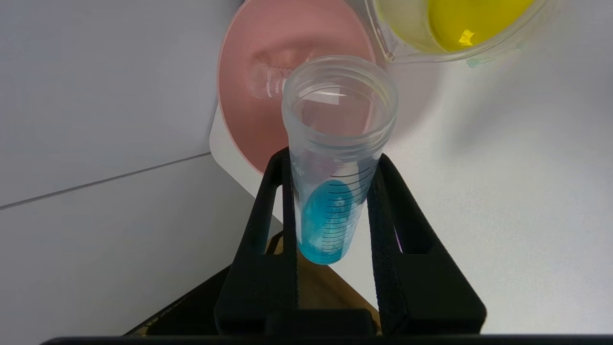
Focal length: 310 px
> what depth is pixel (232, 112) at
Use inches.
11.0 inches.
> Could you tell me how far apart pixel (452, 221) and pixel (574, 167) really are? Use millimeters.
92 millimeters.
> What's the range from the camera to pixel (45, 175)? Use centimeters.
26.8 centimeters.
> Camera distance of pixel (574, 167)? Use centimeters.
20.8 centimeters.
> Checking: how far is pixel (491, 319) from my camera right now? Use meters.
0.265 meters.
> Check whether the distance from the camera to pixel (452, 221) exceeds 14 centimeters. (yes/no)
Yes.
